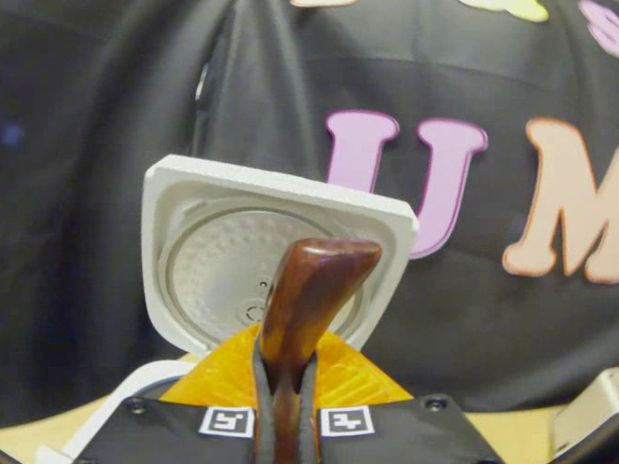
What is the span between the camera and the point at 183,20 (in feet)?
1.411

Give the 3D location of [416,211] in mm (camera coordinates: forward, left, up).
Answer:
(520, -194, 40)

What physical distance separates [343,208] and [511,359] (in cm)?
58.1

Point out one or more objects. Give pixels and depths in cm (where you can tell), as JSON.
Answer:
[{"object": "lid", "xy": [212, 252], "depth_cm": 22.4}, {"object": "white chopstick holder", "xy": [592, 412]}, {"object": "spoon handle", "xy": [312, 291], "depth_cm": 9.0}]

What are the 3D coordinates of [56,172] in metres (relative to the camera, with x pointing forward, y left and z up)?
(0.319, 0.374, 0.089)

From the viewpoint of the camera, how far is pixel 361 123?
53.6cm

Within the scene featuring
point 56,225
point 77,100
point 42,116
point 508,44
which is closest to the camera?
point 42,116

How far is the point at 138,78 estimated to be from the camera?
40.6 cm

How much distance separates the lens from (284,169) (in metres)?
0.578

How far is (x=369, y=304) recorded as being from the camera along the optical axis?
244mm

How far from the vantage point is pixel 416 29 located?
46.1cm

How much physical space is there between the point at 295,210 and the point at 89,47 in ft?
1.462

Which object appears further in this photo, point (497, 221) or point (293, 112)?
point (293, 112)

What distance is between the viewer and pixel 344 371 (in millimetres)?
101

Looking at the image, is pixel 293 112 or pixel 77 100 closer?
pixel 77 100

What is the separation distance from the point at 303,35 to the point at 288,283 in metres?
0.696

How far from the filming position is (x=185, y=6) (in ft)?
1.361

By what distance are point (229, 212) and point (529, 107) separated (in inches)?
22.47
